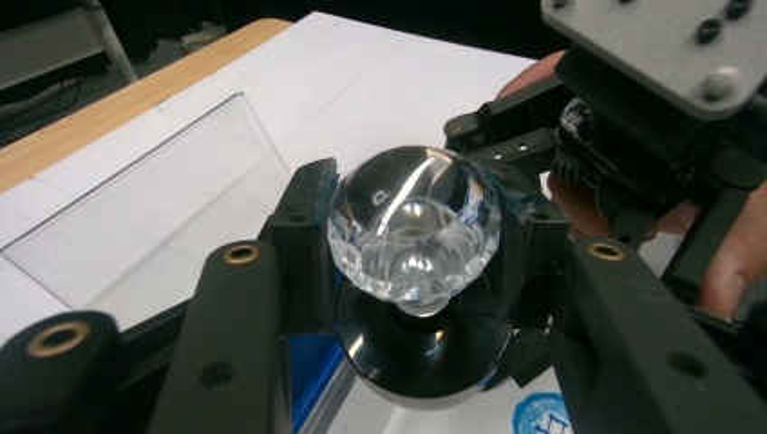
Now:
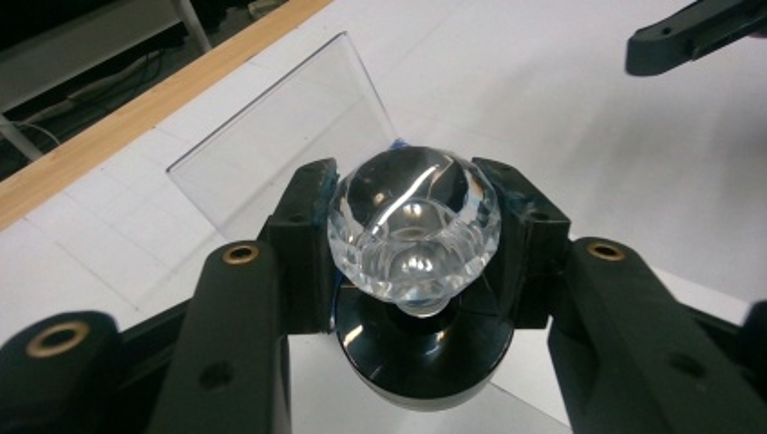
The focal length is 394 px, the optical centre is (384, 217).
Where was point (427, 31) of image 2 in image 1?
[346, 85]
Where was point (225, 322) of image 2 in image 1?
on the gripper
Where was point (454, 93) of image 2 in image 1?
[368, 149]
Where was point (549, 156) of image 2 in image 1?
hidden
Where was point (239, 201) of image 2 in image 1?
[106, 277]
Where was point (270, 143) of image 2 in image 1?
[148, 211]
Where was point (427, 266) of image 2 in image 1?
moved
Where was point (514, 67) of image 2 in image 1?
[427, 125]
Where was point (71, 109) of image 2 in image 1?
out of view
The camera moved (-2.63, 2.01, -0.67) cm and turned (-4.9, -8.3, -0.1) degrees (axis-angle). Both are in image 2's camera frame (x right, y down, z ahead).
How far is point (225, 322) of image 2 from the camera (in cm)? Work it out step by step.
Same point in image 1: it moves with the camera, so can't triangulate
Depth by eye ≈ 6.1 cm
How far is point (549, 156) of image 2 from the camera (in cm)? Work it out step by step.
Same point in image 1: hidden, so can't triangulate
Depth by eye ≈ 28.5 cm
